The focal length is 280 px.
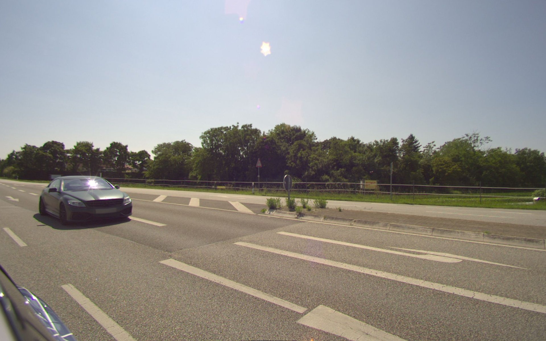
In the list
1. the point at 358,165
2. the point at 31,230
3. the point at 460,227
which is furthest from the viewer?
the point at 358,165

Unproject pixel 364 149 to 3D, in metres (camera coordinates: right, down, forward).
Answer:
(21.77, -4.47, 64.43)

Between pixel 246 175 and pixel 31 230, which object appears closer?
pixel 31 230

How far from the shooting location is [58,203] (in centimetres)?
904

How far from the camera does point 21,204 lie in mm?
14518

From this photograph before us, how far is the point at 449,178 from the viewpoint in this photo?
6506cm

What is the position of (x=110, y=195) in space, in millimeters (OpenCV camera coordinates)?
(-5729, 926, 10276)

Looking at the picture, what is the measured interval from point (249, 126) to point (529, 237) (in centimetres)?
6601

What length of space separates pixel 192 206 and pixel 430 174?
228 feet

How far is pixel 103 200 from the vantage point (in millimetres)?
9848

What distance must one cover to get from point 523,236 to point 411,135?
8003 cm

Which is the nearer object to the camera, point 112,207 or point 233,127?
point 112,207

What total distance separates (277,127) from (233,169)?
1783cm

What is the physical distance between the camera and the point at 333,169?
61118mm

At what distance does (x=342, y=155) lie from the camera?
187ft

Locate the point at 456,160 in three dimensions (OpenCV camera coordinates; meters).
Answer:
(52.43, -2.45, 79.12)

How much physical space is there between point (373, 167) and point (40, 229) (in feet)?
186

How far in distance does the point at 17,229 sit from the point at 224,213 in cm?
593

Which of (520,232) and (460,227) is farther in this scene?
(460,227)

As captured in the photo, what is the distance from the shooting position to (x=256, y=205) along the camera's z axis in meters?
13.8

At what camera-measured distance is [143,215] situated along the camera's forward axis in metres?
10.3

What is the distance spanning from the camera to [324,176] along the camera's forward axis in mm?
53667

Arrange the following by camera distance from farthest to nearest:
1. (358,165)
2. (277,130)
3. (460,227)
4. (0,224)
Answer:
(277,130) → (358,165) → (0,224) → (460,227)
